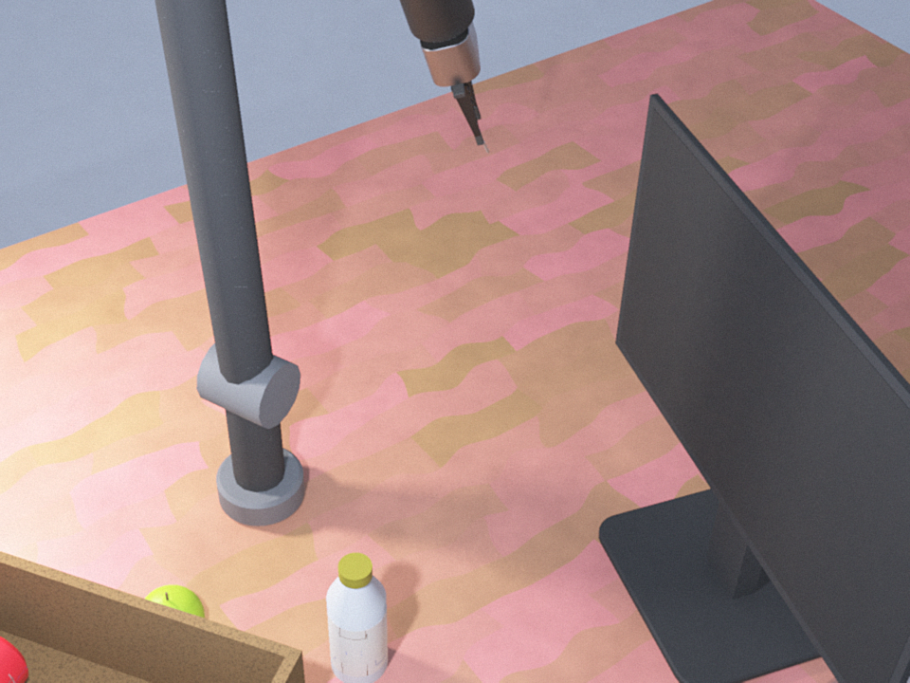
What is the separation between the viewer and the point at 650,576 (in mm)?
1326

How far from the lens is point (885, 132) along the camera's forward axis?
6.382ft

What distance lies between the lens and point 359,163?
1.86m

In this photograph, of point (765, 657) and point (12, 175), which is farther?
point (12, 175)

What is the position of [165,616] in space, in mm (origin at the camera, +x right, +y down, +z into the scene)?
(-249, 236, 1146)

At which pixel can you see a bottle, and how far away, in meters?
(357, 621), 1.169 meters

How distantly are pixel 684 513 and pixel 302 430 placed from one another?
0.43 metres

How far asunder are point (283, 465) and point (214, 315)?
23.2 cm

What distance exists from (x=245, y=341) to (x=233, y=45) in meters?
2.70

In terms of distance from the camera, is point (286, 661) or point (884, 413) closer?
point (884, 413)

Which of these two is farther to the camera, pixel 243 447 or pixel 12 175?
pixel 12 175

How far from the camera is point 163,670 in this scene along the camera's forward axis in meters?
1.21

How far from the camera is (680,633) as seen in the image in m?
1.28

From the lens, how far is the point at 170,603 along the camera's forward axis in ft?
4.04

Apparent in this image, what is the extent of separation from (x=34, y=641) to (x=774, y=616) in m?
0.71

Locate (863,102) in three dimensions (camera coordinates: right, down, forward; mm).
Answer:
(614, -359, 2003)

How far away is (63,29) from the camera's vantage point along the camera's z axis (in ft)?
12.44

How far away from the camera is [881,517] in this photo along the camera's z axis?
1.00 m
